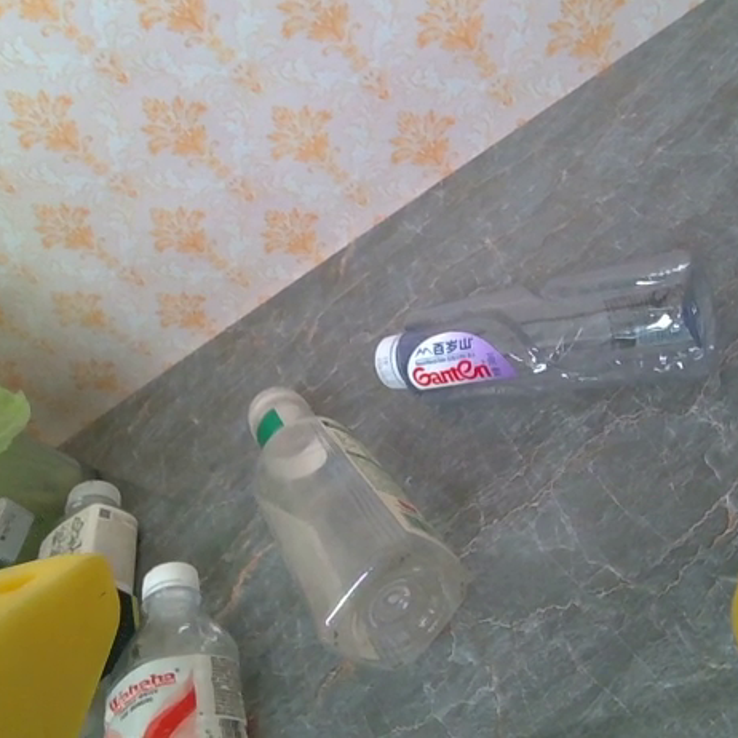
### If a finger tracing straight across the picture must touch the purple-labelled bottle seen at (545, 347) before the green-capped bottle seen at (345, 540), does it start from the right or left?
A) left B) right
B

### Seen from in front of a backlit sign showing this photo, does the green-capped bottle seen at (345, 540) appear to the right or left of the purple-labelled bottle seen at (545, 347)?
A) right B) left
B

